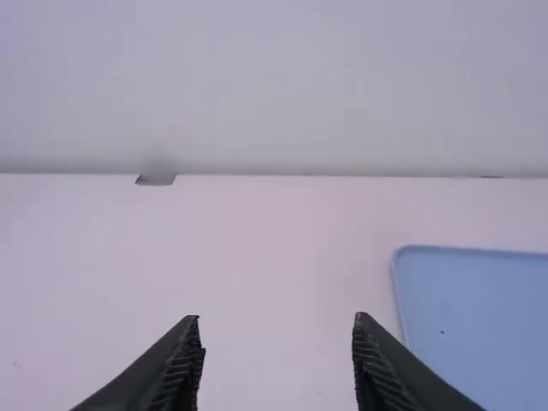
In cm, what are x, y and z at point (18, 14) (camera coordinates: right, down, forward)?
(-35.7, -27.1, 46.4)

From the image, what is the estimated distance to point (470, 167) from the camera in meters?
0.578

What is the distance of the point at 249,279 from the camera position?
408mm

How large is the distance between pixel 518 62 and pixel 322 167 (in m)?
0.317

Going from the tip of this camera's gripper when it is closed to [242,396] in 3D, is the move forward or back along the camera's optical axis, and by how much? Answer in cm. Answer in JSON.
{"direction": "forward", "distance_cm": 21.1}

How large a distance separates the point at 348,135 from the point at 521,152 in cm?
29.3

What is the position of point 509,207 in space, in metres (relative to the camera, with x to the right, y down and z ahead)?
(0.351, -0.003, 0.499)

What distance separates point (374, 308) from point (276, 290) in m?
0.112

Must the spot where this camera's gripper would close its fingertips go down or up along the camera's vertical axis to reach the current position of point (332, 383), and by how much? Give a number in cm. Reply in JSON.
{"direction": "down", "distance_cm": 12.8}

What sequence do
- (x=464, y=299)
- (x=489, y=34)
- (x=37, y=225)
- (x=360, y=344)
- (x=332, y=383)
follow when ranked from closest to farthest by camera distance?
(x=360, y=344), (x=332, y=383), (x=464, y=299), (x=489, y=34), (x=37, y=225)

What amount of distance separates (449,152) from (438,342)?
0.347 metres

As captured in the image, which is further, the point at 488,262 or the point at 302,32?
the point at 302,32

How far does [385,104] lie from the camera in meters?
0.517

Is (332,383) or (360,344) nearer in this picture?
(360,344)

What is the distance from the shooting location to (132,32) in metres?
0.471

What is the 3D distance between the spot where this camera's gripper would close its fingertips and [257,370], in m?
0.260

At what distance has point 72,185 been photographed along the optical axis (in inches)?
22.31

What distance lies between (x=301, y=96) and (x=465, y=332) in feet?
1.249

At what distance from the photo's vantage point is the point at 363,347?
82 millimetres

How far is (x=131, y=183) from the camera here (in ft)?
1.864

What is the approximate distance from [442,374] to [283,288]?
0.181m

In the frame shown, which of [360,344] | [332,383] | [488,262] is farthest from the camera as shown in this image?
[488,262]

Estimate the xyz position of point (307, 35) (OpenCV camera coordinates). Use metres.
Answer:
(0.045, -0.240, 0.461)

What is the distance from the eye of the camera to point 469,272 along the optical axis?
405 mm

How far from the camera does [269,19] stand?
1.478 feet

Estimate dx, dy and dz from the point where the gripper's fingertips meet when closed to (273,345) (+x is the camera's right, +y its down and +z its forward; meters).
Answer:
(-0.002, 0.105, 0.248)
